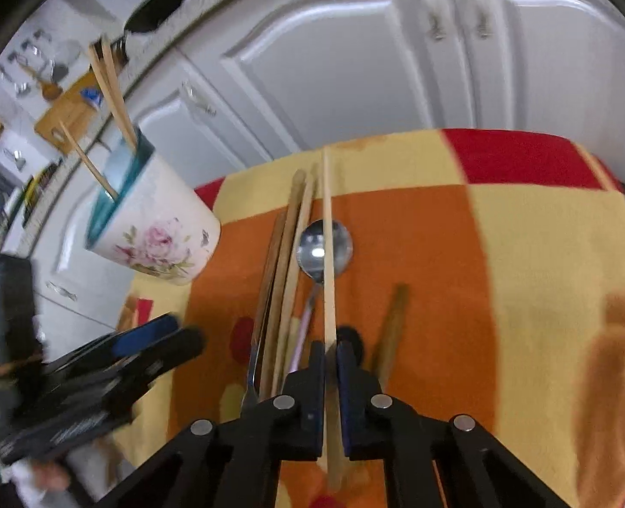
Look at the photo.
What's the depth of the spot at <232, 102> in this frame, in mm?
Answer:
Roughly 461mm.
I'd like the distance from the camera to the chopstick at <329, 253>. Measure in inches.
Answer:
Close to 6.2in.
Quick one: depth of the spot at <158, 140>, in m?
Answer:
The camera is 0.573m from the spot at <158, 140>.
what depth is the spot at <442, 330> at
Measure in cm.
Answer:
The depth is 12.7cm.
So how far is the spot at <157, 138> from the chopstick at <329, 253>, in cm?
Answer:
Just about 66.3cm.
